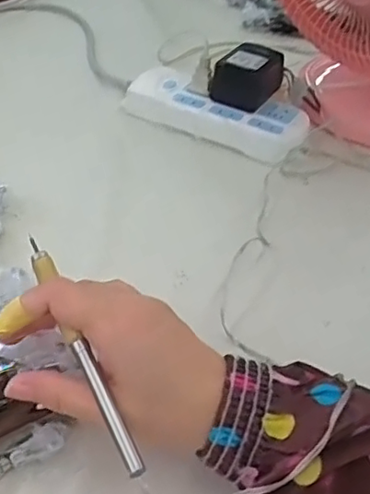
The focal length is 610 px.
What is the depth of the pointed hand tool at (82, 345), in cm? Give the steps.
Edge pixels: (28, 236), (141, 475)
Actual size parallel to the image plane ≈ 13.4 cm
Apparent size = √((141 − 28)² + (475 − 236)²) = 264 px
Depth = focal length × actual size / apparent size = 610 × 13.4 / 264 = 31.0 cm
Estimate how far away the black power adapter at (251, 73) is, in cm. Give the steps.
Edge pixels: (215, 64), (280, 87)
Actual size parallel to the image plane ≈ 7.1 cm
Apparent size = √((280 − 215)² + (87 − 64)²) = 69 px
Depth = focal length × actual size / apparent size = 610 × 7.1 / 69 = 62.8 cm
